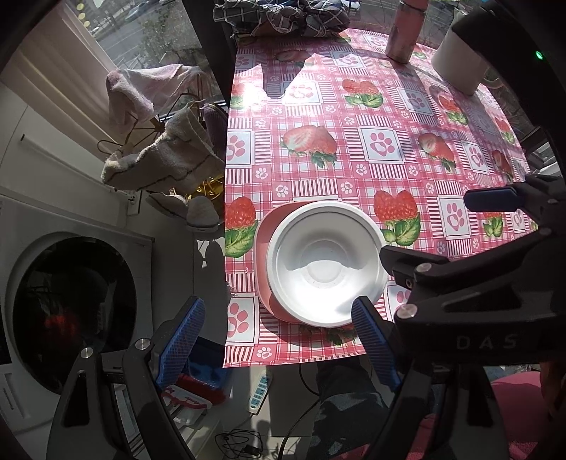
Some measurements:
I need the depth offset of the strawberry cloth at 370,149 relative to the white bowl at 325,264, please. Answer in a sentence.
Measured from the camera, the strawberry cloth at 370,149 sits behind the white bowl at 325,264 by 4.5 cm.
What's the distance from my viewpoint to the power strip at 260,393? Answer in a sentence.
The range from the camera to the power strip at 260,393 is 73.9 cm.
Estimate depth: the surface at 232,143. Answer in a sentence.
By my estimate, the surface at 232,143 is 31.2 cm from the camera.
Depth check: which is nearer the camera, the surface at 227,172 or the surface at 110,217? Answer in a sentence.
For the surface at 227,172 versus the surface at 110,217, closer to the camera is the surface at 227,172.
